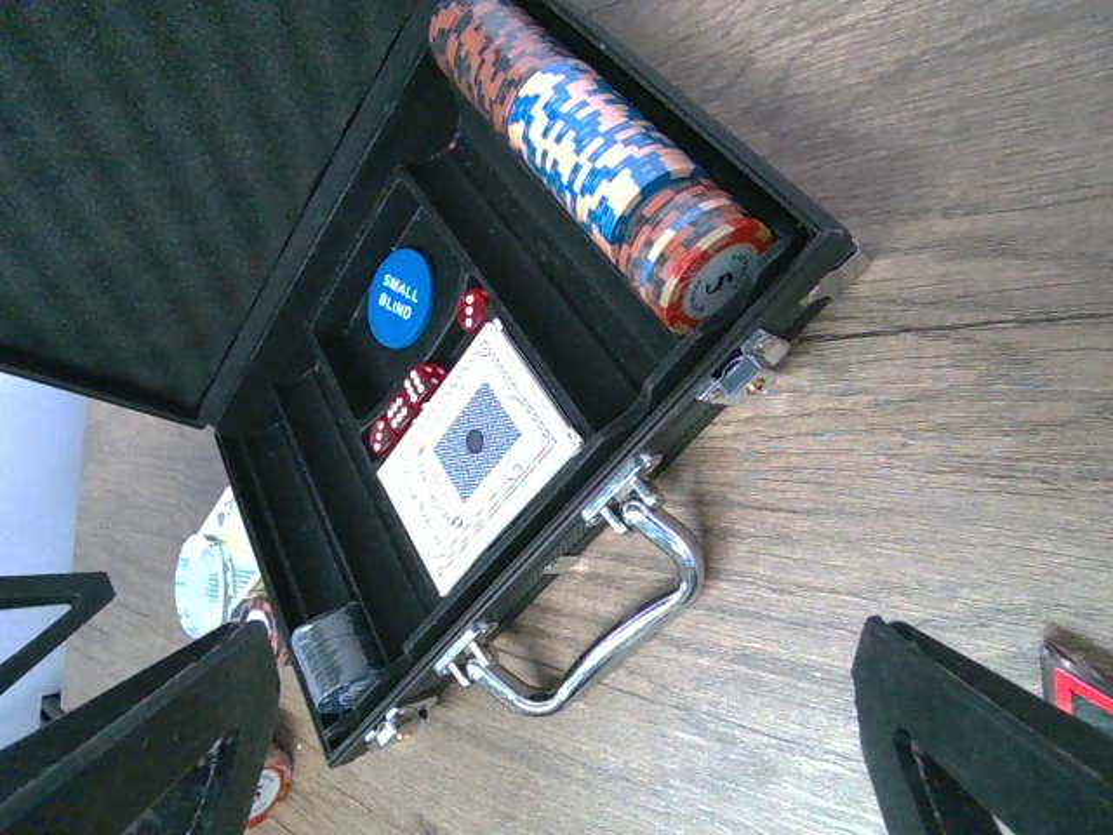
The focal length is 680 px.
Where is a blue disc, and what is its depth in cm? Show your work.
Pixel: (400, 296)
Endpoints: (400, 249), (400, 348)
Apparent size = 348 - 249 = 99 px
True size ≈ 4.8 cm
Distance = focal length * true size / apparent size = 680 * 4.8 / 99 = 33.0 cm
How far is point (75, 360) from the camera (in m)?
0.34
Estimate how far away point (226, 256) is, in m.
0.33
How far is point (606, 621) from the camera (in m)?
0.25
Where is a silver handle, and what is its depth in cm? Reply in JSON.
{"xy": [527, 700], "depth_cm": 25.2}
